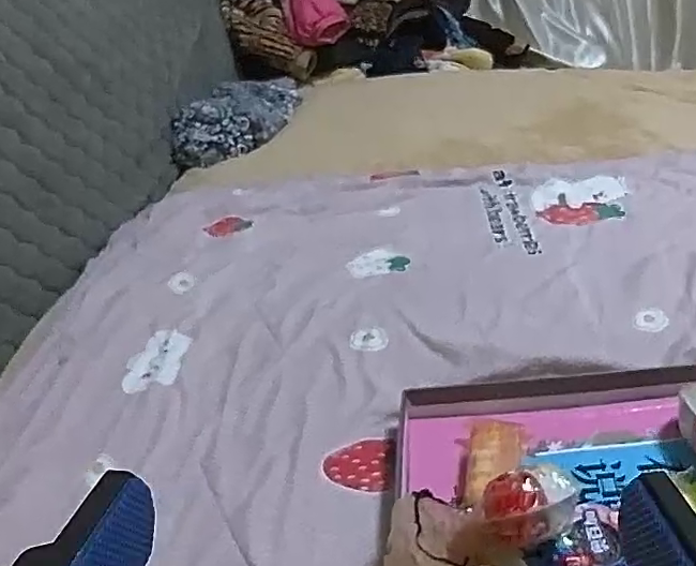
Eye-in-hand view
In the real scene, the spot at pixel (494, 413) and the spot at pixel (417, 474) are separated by 8.9 centimetres, point to point.
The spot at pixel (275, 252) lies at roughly 80.9 centimetres from the camera.
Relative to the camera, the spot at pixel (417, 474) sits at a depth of 48.4 centimetres.
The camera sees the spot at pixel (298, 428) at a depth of 54.5 centimetres.
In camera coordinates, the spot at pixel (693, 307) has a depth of 59.1 centimetres.
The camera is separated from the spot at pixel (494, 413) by 52.8 centimetres.
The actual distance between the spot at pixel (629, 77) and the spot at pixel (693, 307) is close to 105.7 centimetres.
